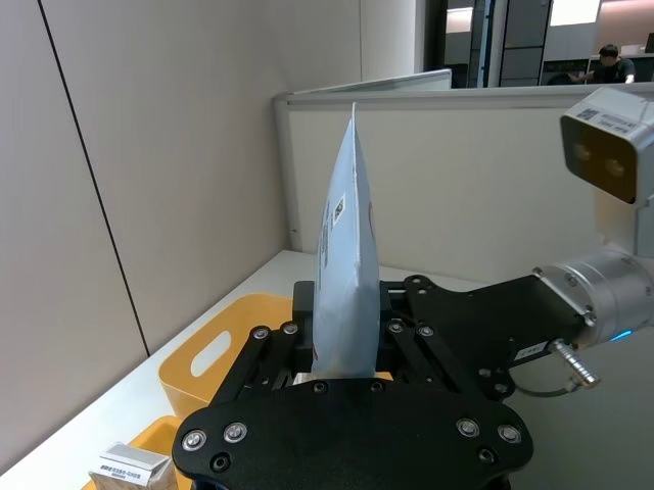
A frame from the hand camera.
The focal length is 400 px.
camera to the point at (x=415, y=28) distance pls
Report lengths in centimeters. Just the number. 181.0
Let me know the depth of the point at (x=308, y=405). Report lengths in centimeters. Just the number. 12.2
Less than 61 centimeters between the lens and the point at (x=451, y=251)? No
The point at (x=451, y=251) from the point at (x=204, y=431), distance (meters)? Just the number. 0.784
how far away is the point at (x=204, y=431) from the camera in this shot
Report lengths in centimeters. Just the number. 11.4
